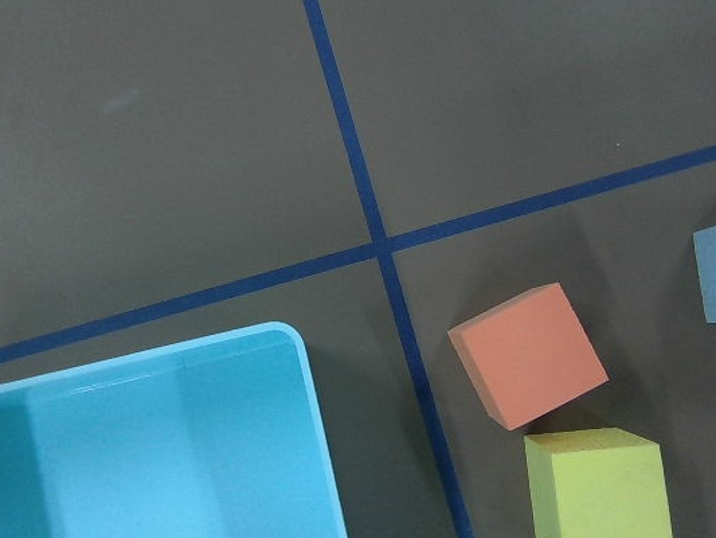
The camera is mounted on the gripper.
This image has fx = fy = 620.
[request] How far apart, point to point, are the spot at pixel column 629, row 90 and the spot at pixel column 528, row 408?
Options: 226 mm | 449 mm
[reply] 226 mm
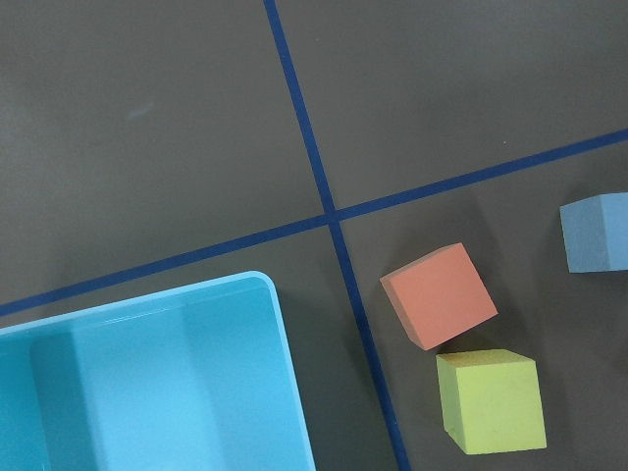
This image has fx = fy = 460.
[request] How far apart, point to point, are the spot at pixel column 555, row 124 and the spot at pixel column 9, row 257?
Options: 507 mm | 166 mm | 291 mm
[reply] 507 mm
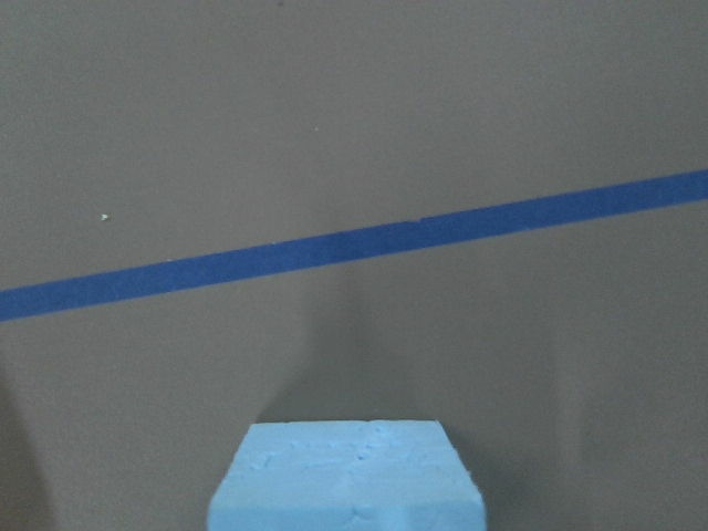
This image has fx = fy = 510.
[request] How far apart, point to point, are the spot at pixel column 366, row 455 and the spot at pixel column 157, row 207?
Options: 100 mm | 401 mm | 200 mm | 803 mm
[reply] 100 mm
